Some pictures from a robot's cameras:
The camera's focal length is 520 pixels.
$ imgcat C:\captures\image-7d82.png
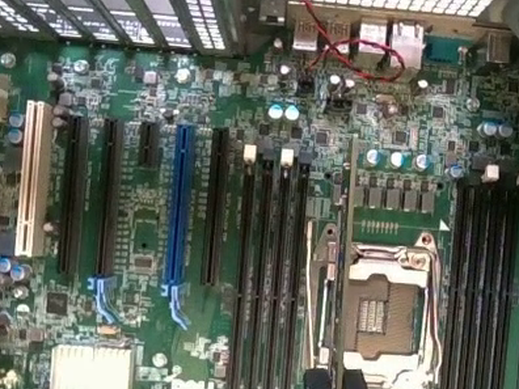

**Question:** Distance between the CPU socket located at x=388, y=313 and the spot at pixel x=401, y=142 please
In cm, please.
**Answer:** Taking depth into account, the CPU socket located at x=388, y=313 and the spot at pixel x=401, y=142 are 10.0 centimetres apart.

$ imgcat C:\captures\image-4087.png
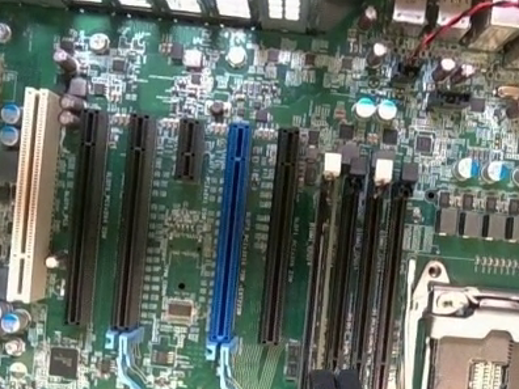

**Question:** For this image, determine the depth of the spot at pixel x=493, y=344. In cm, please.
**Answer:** The spot at pixel x=493, y=344 lies at roughly 20.9 centimetres from the camera.

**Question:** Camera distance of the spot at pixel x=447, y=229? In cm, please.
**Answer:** From where the picture was taken, the spot at pixel x=447, y=229 is about 21.2 centimetres away.

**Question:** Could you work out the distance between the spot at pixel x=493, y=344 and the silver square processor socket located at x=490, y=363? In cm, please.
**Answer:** Measured point to point, the spot at pixel x=493, y=344 and the silver square processor socket located at x=490, y=363 are 0.8 centimetres apart.

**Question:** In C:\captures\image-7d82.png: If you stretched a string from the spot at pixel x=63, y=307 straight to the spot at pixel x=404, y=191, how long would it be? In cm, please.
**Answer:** The direct distance between the spot at pixel x=63, y=307 and the spot at pixel x=404, y=191 works out to 20.7 centimetres.

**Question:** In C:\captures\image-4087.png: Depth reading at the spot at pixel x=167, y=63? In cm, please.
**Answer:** Along the camera's viewing axis, the spot at pixel x=167, y=63 is 22.7 centimetres out.

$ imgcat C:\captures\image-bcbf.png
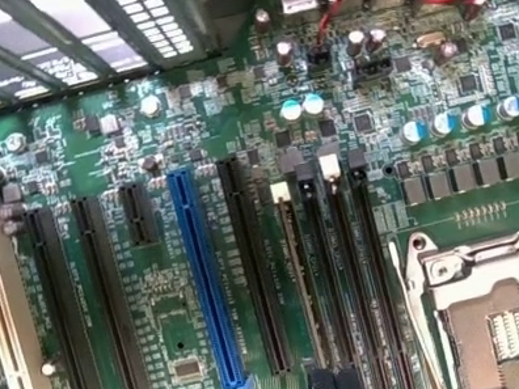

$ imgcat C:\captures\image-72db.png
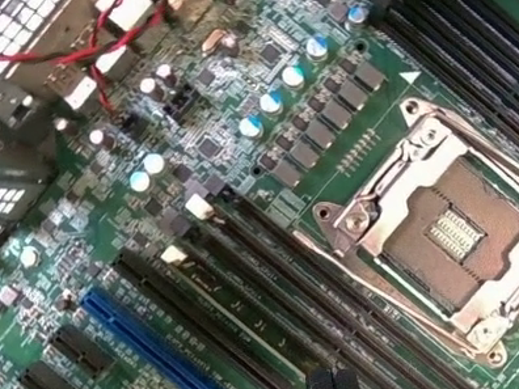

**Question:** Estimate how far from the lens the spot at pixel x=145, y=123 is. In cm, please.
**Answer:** The spot at pixel x=145, y=123 lies at roughly 21.4 centimetres from the camera.

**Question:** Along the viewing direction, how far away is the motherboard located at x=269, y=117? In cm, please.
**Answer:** The camera is separated from the motherboard located at x=269, y=117 by 21.5 centimetres.

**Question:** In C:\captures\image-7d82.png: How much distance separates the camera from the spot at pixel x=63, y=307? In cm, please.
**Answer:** The z-distance from the camera to the spot at pixel x=63, y=307 is 29.9 centimetres.

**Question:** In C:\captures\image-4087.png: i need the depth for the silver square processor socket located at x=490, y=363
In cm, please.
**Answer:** The depth of the silver square processor socket located at x=490, y=363 is 21.0 centimetres.

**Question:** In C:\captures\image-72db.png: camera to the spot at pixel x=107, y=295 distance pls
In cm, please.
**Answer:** The distance between the lens and the spot at pixel x=107, y=295 is 21.5 centimetres.

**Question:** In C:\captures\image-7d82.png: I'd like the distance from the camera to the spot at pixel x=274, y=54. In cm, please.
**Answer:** The picture puts the spot at pixel x=274, y=54 at a depth of 30.6 centimetres.

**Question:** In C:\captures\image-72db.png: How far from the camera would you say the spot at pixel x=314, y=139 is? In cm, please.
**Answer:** The camera sees the spot at pixel x=314, y=139 at a depth of 20.7 centimetres.

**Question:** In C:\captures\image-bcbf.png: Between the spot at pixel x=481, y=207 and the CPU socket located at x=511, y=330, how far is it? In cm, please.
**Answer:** The distance of the CPU socket located at x=511, y=330 from the spot at pixel x=481, y=207 is about 5.3 centimetres.

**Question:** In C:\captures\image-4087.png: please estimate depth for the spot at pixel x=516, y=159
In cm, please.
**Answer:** The estimated depth of the spot at pixel x=516, y=159 from the camera is 21.7 centimetres.

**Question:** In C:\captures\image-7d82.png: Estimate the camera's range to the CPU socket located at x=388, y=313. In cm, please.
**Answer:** The CPU socket located at x=388, y=313 sits 29.1 centimetres from the camera.

